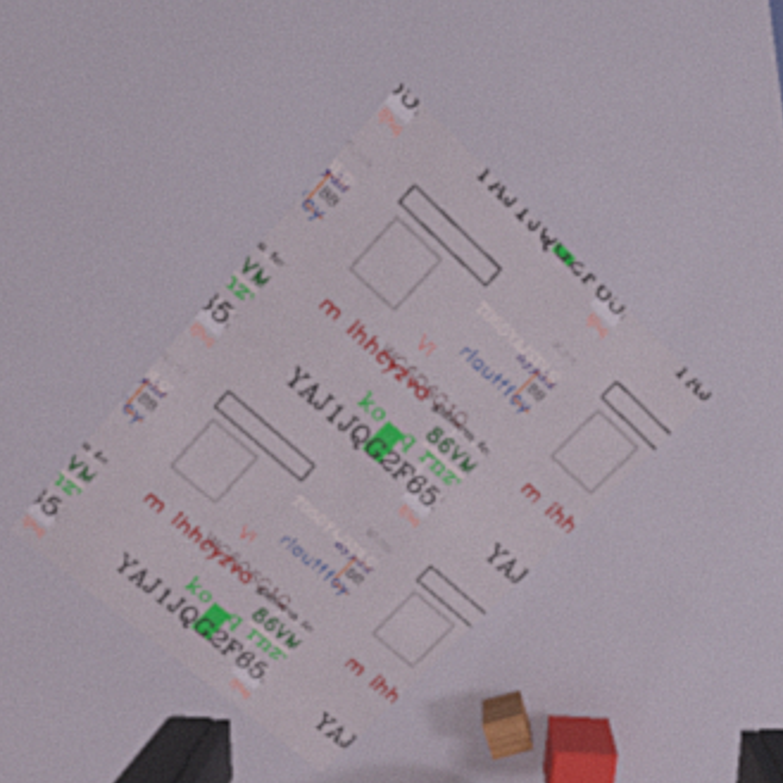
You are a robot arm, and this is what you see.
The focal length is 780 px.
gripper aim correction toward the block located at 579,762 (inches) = right: 1.7, down: 7.1
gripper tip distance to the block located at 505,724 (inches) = 12.0
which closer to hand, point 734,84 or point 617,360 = point 617,360
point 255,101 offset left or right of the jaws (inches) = left: 4.2
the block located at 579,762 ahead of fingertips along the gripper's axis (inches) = 9.7
